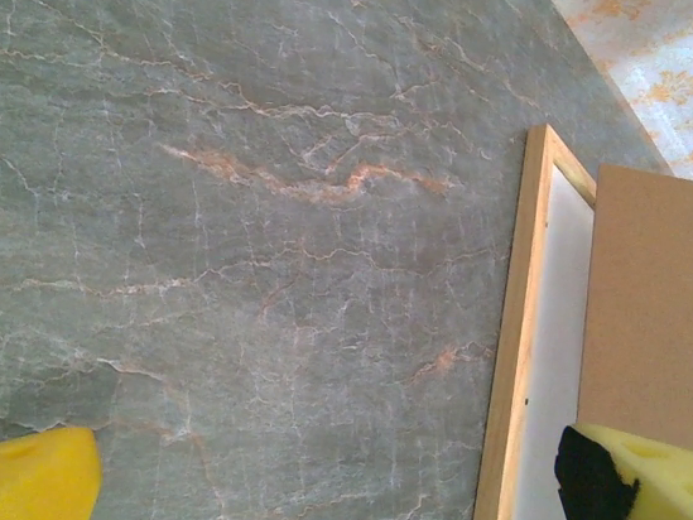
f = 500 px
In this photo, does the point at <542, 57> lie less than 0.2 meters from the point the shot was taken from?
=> No
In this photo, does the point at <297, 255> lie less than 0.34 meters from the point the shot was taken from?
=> Yes
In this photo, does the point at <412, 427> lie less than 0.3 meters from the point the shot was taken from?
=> Yes
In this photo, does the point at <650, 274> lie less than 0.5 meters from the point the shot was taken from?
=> Yes
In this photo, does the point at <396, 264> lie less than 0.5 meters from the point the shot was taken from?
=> Yes
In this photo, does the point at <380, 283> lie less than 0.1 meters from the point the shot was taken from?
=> No
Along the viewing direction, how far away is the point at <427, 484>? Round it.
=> Approximately 0.26 meters
